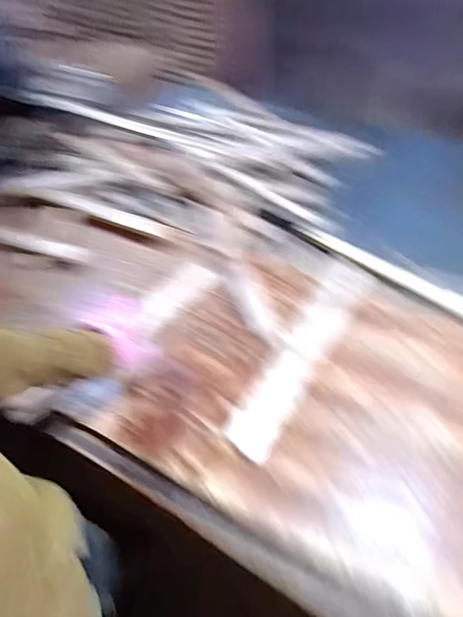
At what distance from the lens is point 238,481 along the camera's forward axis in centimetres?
56.5

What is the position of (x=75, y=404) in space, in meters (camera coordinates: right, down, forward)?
(-0.258, 0.159, 0.659)

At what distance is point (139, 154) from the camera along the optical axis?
3.809ft

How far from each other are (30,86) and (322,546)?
1536 millimetres

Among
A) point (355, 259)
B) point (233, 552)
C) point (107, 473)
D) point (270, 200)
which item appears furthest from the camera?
point (270, 200)

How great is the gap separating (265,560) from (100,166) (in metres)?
1.03

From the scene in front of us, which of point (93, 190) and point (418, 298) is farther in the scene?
point (93, 190)

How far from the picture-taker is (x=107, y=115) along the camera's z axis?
1192 mm

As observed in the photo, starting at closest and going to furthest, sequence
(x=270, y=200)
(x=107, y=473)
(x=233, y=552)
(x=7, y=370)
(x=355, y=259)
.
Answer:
(x=7, y=370) < (x=233, y=552) < (x=107, y=473) < (x=355, y=259) < (x=270, y=200)

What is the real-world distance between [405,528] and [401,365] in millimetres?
269

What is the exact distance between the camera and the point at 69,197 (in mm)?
1021

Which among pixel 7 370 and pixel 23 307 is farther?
pixel 23 307

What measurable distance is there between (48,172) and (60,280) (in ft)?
1.70

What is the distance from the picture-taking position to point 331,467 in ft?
1.88

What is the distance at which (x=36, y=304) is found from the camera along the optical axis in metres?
0.81

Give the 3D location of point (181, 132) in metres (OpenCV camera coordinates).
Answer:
(-0.155, -0.547, 1.240)

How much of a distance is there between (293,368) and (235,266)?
272 mm

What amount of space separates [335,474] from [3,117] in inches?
53.97

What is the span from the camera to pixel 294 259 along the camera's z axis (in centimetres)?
92.1

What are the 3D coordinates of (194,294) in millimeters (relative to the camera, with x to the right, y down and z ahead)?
(-76, -29, 821)

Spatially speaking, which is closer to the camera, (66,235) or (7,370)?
(7,370)

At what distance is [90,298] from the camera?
827 millimetres

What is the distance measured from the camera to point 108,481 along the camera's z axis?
0.60 meters
